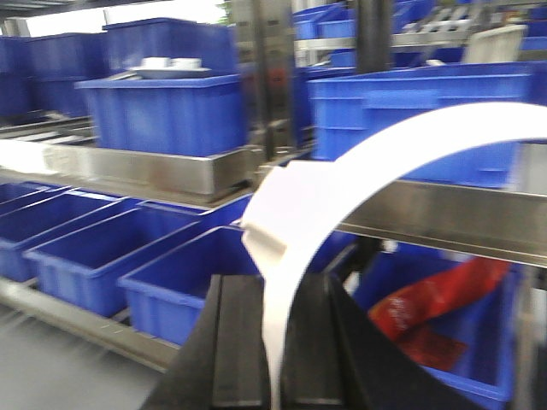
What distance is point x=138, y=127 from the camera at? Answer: 93.5 centimetres
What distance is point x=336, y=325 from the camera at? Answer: 8.8 centimetres
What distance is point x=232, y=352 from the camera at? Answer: 8.2 centimetres
